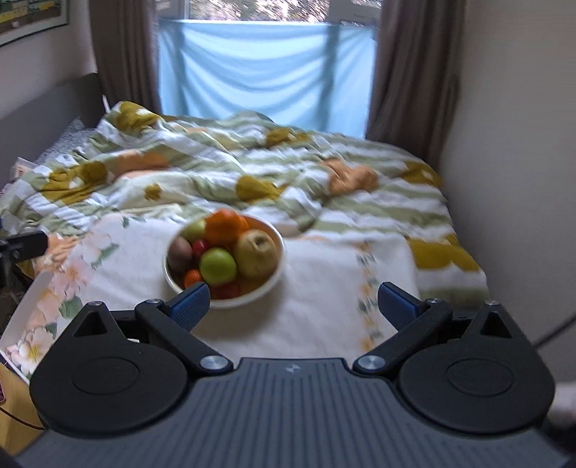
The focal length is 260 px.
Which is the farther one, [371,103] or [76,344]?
[371,103]

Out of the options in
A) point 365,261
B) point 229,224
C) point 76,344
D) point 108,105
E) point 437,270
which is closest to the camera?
point 76,344

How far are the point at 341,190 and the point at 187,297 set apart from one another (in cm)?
86.1

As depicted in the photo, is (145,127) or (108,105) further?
(108,105)

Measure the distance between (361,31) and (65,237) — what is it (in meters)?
1.654

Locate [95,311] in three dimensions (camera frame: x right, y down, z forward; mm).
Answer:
(-69, 32, 72)

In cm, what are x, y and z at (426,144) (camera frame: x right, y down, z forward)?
(75.0, -42.6, 131.2)

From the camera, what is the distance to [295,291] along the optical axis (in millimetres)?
403

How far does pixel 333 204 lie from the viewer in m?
0.897

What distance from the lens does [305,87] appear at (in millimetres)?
1407

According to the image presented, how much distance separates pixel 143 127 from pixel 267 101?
757mm

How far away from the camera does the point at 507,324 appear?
0.061m

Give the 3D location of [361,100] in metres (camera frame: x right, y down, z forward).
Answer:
(0.408, -0.705, 1.420)

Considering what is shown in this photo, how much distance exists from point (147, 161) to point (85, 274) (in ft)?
2.210

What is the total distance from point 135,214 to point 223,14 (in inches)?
48.47

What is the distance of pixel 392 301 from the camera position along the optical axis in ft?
0.367

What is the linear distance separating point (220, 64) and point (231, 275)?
4.774 ft

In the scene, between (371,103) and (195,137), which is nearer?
(195,137)

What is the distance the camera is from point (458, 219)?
3.393 ft

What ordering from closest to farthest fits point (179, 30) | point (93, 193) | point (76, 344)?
point (76, 344)
point (93, 193)
point (179, 30)

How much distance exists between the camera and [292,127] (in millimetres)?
1349

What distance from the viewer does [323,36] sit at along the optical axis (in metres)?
1.207

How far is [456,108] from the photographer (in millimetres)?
1052
